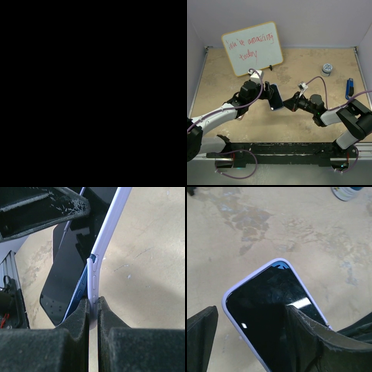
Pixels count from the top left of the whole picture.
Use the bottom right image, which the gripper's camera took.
Under 0.029 meters from my fingertips to the phone at x=270, y=299? Return a boolean.

true

